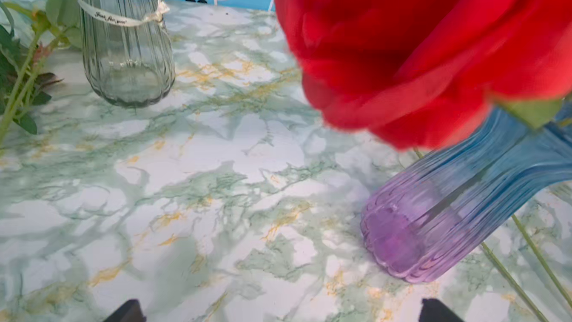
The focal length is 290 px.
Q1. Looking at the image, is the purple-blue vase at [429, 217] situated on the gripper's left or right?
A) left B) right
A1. B

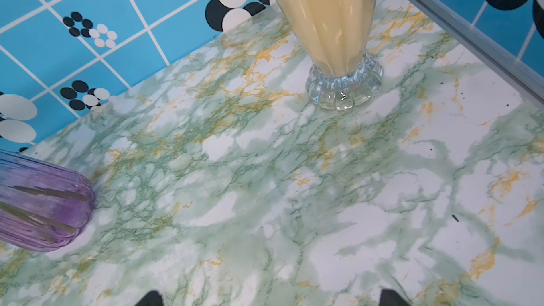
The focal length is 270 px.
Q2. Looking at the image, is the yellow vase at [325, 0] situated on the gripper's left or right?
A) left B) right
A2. B

